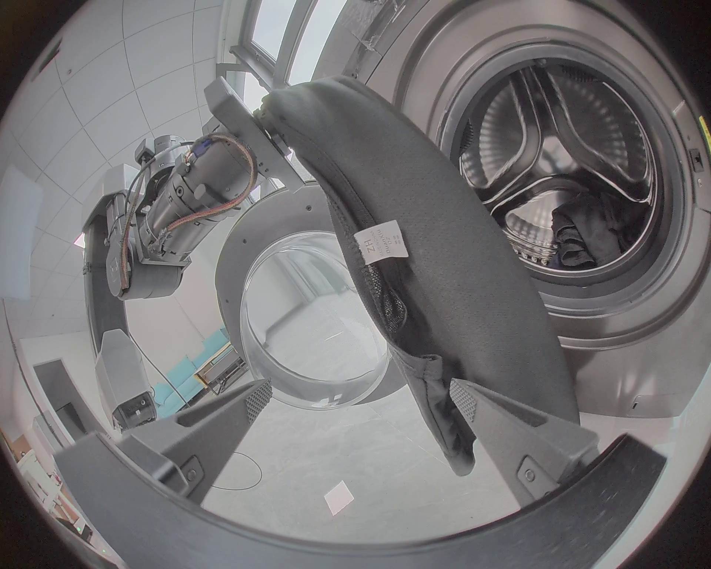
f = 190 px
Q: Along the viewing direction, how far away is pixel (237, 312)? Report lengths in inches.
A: 13.1in
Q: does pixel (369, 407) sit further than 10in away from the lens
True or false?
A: True
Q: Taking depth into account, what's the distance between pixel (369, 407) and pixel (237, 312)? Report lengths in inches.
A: 23.3in
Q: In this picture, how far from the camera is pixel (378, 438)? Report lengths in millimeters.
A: 503mm
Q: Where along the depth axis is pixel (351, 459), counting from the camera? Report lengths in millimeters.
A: 476mm
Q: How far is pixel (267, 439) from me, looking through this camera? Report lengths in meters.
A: 0.770m
